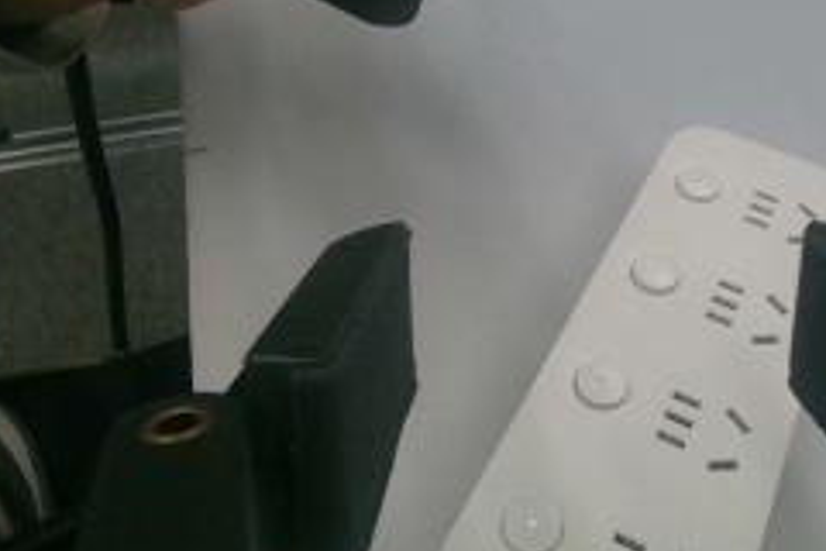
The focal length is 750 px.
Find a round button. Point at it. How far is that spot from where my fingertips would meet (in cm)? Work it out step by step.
Where the fingertips would meet: at (581, 274), depth ≈ 11.2 cm
Round button: at (531, 525), depth ≈ 17.8 cm
Ahead = object depth − fingertip depth = 17.8 − 11.2 = 6.6 cm
Right of the fingertips ≈ -0.7 cm
Down from the fingertips ≈ 6.4 cm
Straight-line distance = √(ahead² + right² + down²) = √(6.6² + (-0.7)² + 6.4²) = 9.2 cm
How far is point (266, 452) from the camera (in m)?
0.070
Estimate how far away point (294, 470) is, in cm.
7.0
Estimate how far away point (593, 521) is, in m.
0.180
